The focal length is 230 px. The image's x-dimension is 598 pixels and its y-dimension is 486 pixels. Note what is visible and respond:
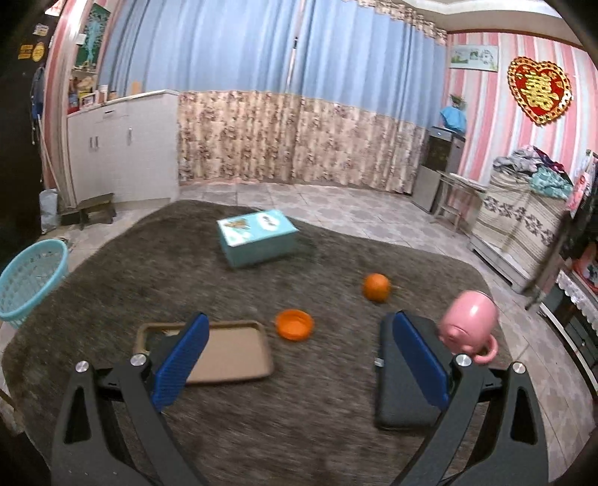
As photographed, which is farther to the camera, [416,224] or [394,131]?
[394,131]

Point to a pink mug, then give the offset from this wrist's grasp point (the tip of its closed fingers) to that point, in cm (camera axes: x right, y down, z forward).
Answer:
(469, 327), offset (20.4, 6.1, 7.9)

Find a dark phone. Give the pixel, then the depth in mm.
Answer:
(403, 404), 167 mm

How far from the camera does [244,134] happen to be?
2.001 m

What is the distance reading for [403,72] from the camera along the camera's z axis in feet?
6.097

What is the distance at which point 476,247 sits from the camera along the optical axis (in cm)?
161.1

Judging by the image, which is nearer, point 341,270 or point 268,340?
point 268,340

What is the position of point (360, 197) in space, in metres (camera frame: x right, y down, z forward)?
(0.651, -0.522, 2.373)

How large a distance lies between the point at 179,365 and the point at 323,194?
7.496ft

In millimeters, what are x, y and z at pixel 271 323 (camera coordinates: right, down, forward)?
(-33, 92, 262)

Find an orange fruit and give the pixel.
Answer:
(375, 288)

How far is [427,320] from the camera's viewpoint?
26.0 cm

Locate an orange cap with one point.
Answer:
(295, 325)

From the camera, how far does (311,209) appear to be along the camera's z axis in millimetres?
1899

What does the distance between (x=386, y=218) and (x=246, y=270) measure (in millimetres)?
1918

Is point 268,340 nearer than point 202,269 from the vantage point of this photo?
Yes

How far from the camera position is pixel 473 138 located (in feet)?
6.063

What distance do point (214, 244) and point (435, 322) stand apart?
14.59 inches

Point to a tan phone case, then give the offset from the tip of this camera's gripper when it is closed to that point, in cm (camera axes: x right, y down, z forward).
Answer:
(227, 355), offset (-7.6, 7.8, 8.4)

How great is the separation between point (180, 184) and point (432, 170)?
108.20 inches

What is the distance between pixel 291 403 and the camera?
177 millimetres

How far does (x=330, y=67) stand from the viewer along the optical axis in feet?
5.825

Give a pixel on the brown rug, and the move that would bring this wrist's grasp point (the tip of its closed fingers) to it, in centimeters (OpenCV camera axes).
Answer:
[299, 411], offset (-0.1, 11.4, 4.1)
